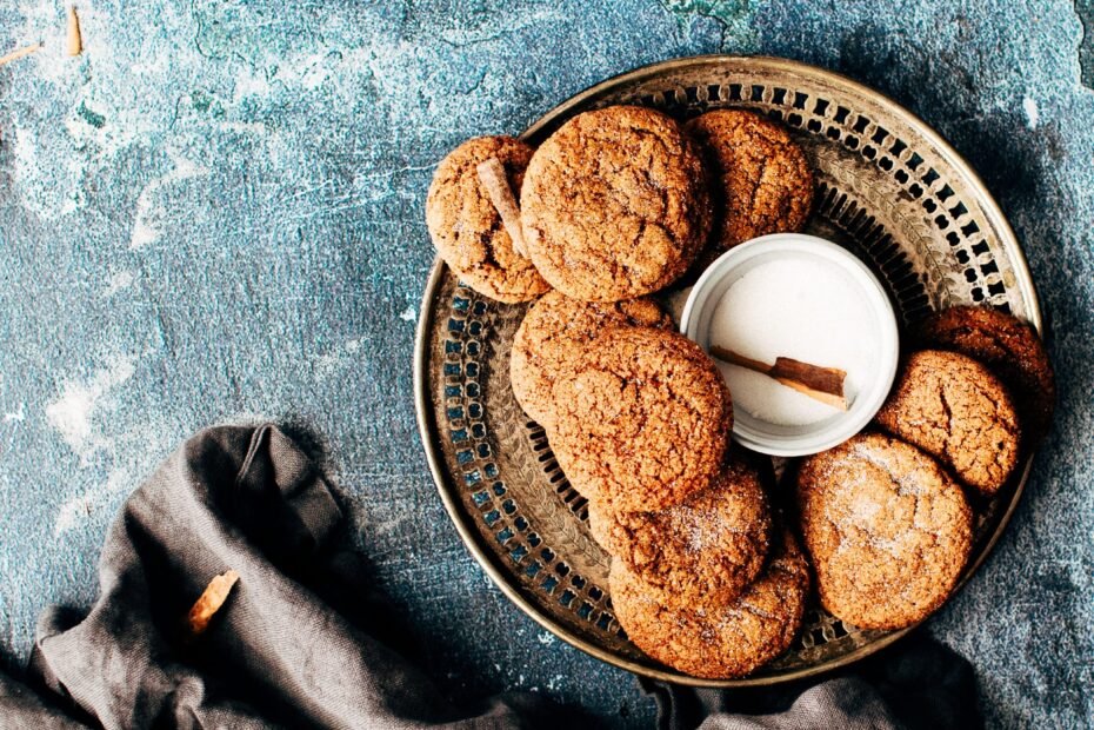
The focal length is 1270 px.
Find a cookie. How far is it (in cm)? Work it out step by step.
Location: (882, 530)
Endpoints: (852, 438), (915, 622)
Size in pixels = sqrt((915 - 852)^2 + (622 - 438)^2) = 194 px
Actual size ≈ 7.9 cm
Distance from the camera = focal length * actual size / size in pixels = 1270 * 7.9 / 194 = 51.7 cm
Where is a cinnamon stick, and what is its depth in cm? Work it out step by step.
Location: (794, 376)
Endpoints: (711, 349), (842, 391)
Size in pixels = sqrt((842 - 711)^2 + (391 - 349)^2) = 138 px
Actual size ≈ 5.7 cm
Distance from the camera = focal length * actual size / size in pixels = 1270 * 5.7 / 138 = 52.5 cm
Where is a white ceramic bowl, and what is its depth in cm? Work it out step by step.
Location: (875, 330)
Endpoints: (751, 240), (849, 436)
Size in pixels = sqrt((849 - 751)^2 + (436 - 240)^2) = 219 px
Actual size ≈ 8.9 cm
Distance from the camera = focal length * actual size / size in pixels = 1270 * 8.9 / 219 = 51.6 cm
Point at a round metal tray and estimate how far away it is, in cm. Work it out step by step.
Location: (852, 211)
Endpoints: (471, 550), (936, 135)
Size in pixels = sqrt((936 - 471)^2 + (550 - 135)^2) = 623 px
Actual size ≈ 27.0 cm
Distance from the camera = focal length * actual size / size in pixels = 1270 * 27.0 / 623 = 55.0 cm
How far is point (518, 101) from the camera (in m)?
0.60
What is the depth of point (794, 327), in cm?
52.6
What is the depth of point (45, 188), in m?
0.63
